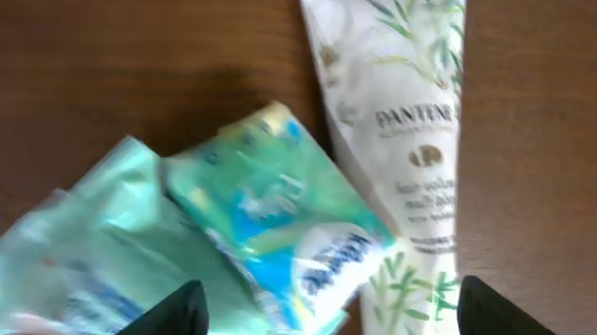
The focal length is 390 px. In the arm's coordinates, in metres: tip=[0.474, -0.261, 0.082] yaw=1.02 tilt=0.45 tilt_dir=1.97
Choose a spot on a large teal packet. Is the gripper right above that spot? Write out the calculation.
Large teal packet: pixel (66, 287)
Spot straight below the gripper: (305, 258)
Error right in the image ≈ -0.073 m
Error up in the image ≈ -0.007 m
Image right, in the arm's axes = (cos(yaw), sin(yaw)) = (cos(1.02), sin(1.02)) = (0.523, 0.852)
Image up, in the arm's axes = (-sin(yaw), cos(yaw)) = (-0.852, 0.523)
Move = error right × image right + error up × image up = -0.073 × (0.523, 0.852) + (-0.007) × (-0.852, 0.523) = (-0.032, -0.066) m
Target = tip + move = (0.474, -0.261) + (-0.032, -0.066) = (0.442, -0.327) m
Distance to move = √((-0.032)² + (-0.066)²) = 0.073 m
Lined up (within 0.02 m)? 0.073 ≥ 0.02, so no
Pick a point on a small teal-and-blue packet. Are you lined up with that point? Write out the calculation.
Small teal-and-blue packet: pixel (277, 224)
Spot straight below the gripper: (305, 258)
Error right in the image ≈ -0.009 m
Error up in the image ≈ 0.010 m
Image right, in the arm's axes = (cos(yaw), sin(yaw)) = (cos(1.02), sin(1.02)) = (0.523, 0.852)
Image up, in the arm's axes = (-sin(yaw), cos(yaw)) = (-0.852, 0.523)
Move = error right × image right + error up × image up = -0.009 × (0.523, 0.852) + 0.010 × (-0.852, 0.523) = (-0.013, -0.002) m
Target = tip + move = (0.474, -0.261) + (-0.013, -0.002) = (0.461, -0.263) m
Distance to move = √((-0.013)² + (-0.002)²) = 0.013 m
Lined up (within 0.02 m)? 0.013 < 0.02, so yes
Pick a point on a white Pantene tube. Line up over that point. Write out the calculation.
White Pantene tube: pixel (404, 152)
Spot straight below the gripper: (305, 258)
Error right in the image ≈ 0.042 m
Error up in the image ≈ 0.033 m
Image right, in the arm's axes = (cos(yaw), sin(yaw)) = (cos(1.02), sin(1.02)) = (0.523, 0.852)
Image up, in the arm's axes = (-sin(yaw), cos(yaw)) = (-0.852, 0.523)
Move = error right × image right + error up × image up = 0.042 × (0.523, 0.852) + 0.033 × (-0.852, 0.523) = (-0.006, 0.053) m
Target = tip + move = (0.474, -0.261) + (-0.006, 0.053) = (0.468, -0.208) m
Distance to move = √((-0.006)² + 0.053²) = 0.053 m
Lined up before moving (within 0.02 m)? 0.053 ≥ 0.02, so no
